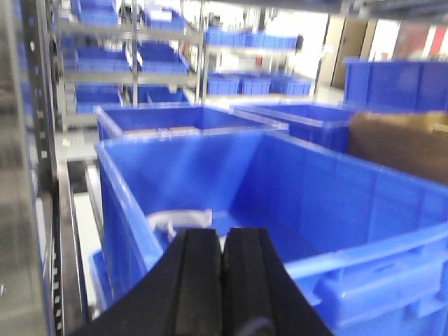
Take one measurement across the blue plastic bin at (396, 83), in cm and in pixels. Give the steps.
True size: about 13.7 cm
Edge pixels: (395, 107), (397, 61)
Apparent size = sqrt((397 - 395)^2 + (107 - 61)^2) = 46 px
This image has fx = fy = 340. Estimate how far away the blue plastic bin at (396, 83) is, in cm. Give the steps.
Distance from the camera = focal length * true size / apparent size = 340 * 13.7 / 46 = 101.3 cm
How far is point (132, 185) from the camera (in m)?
0.590
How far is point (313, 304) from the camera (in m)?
0.247
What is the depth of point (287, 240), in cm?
56.8
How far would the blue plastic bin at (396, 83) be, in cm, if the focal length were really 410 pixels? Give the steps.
Distance from the camera = focal length * true size / apparent size = 410 * 13.7 / 46 = 122.1 cm
